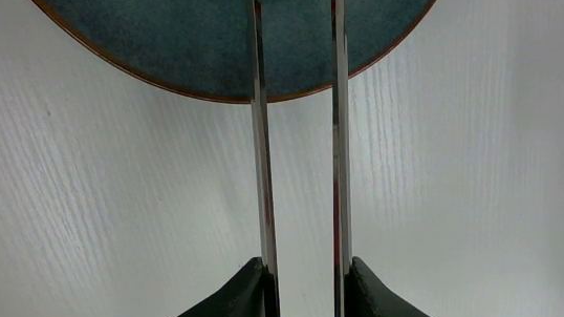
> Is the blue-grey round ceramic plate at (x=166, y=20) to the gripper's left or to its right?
Pretty sure it's left.
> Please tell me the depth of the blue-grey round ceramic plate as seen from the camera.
17.8 cm from the camera.
